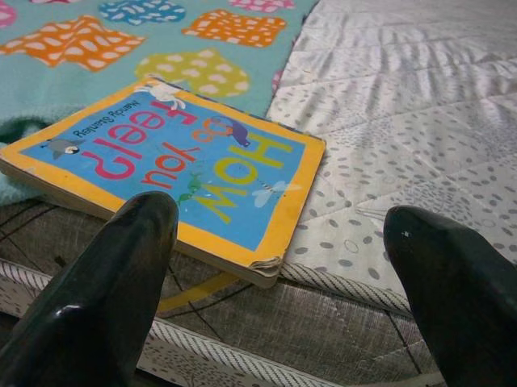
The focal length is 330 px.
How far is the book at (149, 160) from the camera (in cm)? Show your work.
True size: about 19.0 cm
Edges: (54, 124), (299, 216)
Size in the image = sqrt((299 - 54)^2 + (216 - 124)^2) = 262 px
Distance from the camera = focal length * true size / size in the image = 330 * 19.0 / 262 = 23.9 cm
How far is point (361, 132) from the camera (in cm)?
33.1
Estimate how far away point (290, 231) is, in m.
0.21
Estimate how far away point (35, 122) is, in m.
0.24
